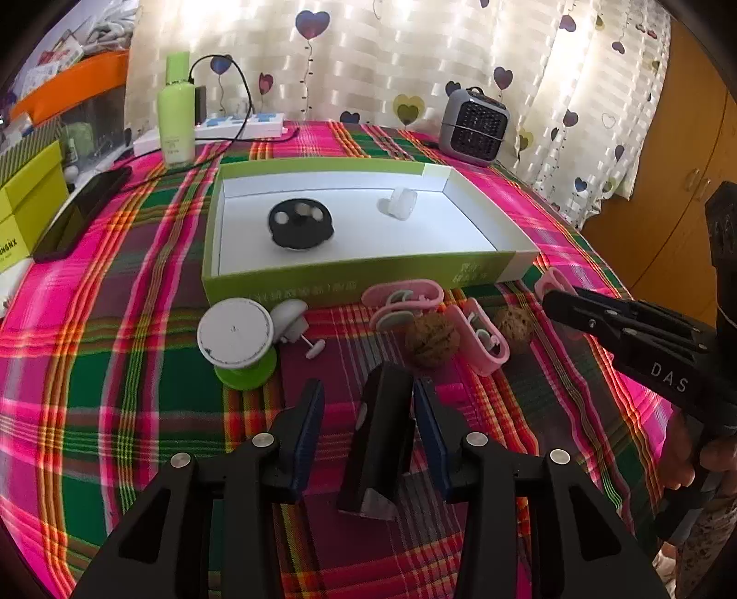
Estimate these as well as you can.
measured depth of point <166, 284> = 15.1cm
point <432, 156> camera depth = 40.8cm
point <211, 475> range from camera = 6.2cm
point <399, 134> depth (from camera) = 47.0cm
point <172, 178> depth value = 24.1cm
